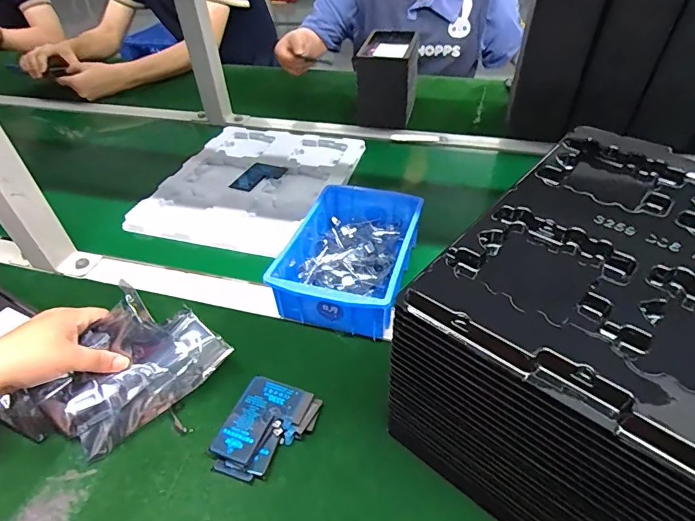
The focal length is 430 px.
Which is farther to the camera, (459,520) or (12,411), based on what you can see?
(12,411)

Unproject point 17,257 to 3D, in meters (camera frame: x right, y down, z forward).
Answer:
(-0.457, -0.004, 0.590)

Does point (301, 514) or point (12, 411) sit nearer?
point (301, 514)

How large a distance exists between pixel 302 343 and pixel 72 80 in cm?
92.3

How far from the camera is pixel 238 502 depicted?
0.339 m

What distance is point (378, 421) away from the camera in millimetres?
390

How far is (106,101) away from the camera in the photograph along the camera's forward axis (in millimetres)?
1011

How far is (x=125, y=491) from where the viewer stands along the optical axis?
1.144 ft

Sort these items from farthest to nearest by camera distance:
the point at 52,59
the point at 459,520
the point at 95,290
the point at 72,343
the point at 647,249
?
1. the point at 52,59
2. the point at 95,290
3. the point at 72,343
4. the point at 459,520
5. the point at 647,249

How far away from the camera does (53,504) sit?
34.3 cm

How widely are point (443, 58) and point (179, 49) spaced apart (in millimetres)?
677

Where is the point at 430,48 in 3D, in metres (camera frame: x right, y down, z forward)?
(0.215, -0.551, 1.111)

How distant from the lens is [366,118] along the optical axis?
0.987m

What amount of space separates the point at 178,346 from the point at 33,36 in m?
1.735

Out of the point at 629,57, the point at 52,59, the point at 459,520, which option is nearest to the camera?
the point at 459,520

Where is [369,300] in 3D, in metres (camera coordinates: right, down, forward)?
(0.021, 0.038, 0.407)

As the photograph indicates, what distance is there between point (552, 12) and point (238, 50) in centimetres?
105.0

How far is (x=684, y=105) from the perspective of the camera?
0.695 meters

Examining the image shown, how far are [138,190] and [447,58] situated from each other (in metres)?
0.846

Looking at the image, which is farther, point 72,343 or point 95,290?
point 95,290

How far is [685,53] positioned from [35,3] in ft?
6.123

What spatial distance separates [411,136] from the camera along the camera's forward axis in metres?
0.795

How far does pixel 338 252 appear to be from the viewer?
51.0 centimetres
